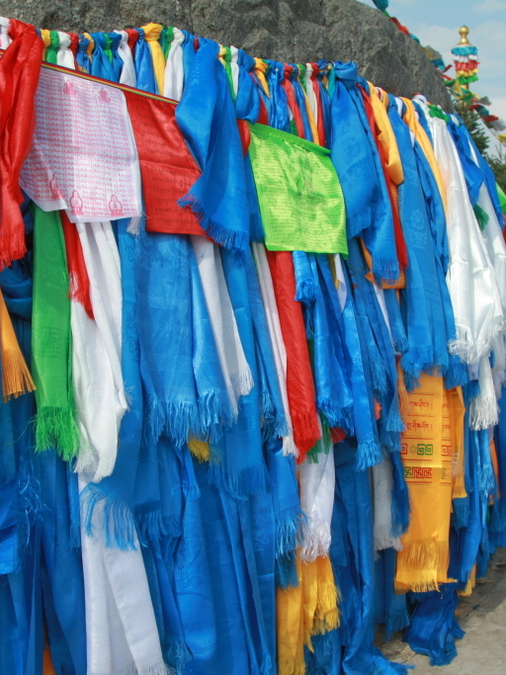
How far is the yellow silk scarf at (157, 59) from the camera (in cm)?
211.3
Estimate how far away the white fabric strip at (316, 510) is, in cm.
222.9
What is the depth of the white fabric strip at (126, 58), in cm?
207.6
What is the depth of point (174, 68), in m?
2.146
